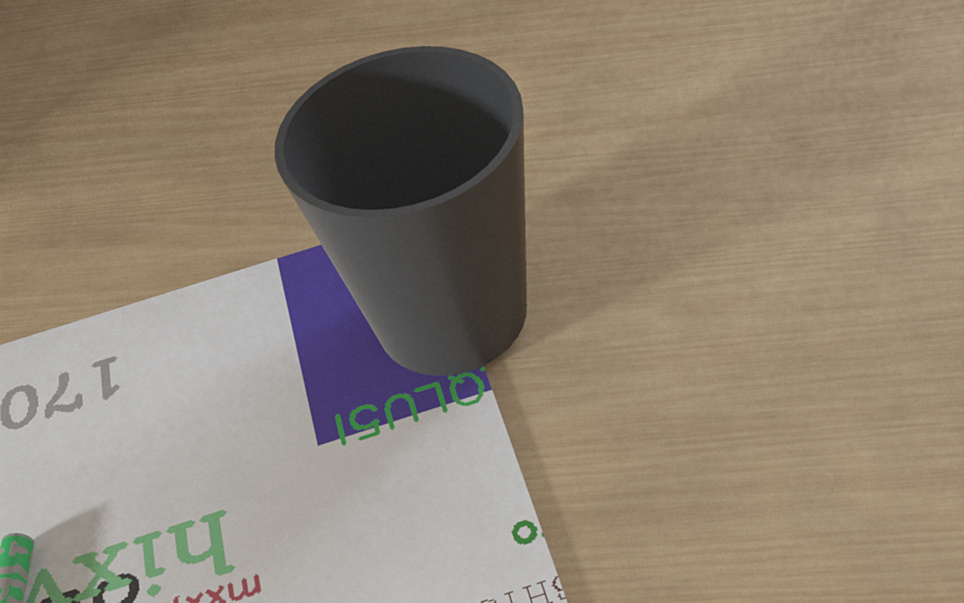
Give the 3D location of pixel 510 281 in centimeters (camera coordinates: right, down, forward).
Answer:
(1.0, -0.7, 42.3)

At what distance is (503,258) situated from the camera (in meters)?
0.410

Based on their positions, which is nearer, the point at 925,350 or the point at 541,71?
the point at 925,350

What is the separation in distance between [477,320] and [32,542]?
167 millimetres

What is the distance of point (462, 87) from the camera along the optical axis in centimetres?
42.2

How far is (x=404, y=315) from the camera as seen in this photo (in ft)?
1.361

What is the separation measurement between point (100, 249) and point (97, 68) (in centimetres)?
13.0

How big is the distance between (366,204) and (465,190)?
0.085 metres

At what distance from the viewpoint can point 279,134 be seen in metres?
0.403

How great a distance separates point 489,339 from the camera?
0.435 m

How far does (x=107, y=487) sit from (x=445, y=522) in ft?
0.406

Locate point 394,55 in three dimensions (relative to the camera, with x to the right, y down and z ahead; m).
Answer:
(-0.029, -0.082, 0.420)

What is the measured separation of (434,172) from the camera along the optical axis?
0.451m

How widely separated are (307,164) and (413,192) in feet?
0.172

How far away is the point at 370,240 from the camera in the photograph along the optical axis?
1.249 ft

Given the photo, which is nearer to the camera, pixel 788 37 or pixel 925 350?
pixel 925 350

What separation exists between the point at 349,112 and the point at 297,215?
0.100m

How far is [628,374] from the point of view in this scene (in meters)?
0.436

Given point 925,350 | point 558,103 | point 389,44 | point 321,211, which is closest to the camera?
point 321,211

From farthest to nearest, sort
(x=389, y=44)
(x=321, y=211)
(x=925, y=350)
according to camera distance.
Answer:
(x=389, y=44) > (x=925, y=350) > (x=321, y=211)

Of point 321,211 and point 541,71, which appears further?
point 541,71

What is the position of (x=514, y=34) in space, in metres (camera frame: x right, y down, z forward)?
(0.015, -0.122, 0.574)

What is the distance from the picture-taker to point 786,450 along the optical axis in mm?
405
